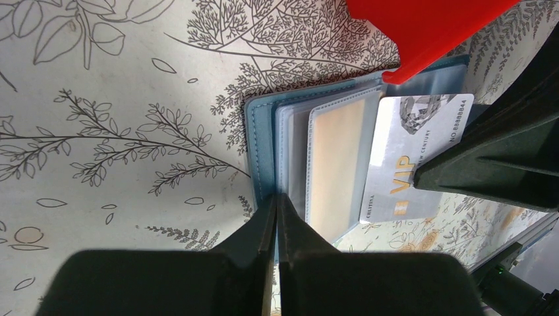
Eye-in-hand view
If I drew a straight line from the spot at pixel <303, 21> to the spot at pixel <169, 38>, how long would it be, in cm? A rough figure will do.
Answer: 6cm.
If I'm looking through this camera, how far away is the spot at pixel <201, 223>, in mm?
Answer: 136mm.
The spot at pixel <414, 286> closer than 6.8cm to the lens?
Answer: Yes.
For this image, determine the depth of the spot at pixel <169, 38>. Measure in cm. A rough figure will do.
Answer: 10cm.
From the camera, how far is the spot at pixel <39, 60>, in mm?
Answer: 83mm.
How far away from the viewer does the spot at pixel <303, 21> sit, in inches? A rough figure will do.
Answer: 5in.
